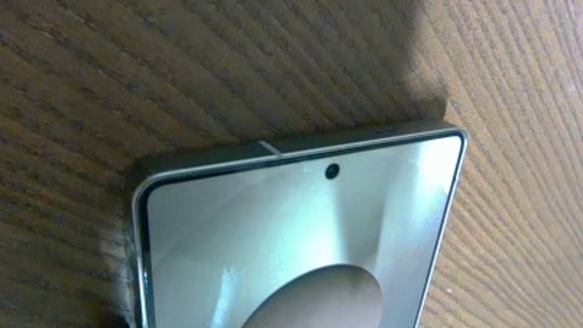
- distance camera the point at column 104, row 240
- 3.3 inches
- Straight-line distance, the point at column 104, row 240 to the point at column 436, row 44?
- 3.3 inches
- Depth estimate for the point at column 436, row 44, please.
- 4.3 inches
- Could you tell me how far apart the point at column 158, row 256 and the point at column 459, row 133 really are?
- 2.9 inches
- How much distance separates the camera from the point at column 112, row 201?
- 3.2 inches
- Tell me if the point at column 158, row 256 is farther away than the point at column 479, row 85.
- nope
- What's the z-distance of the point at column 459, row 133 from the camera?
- 4.4 inches
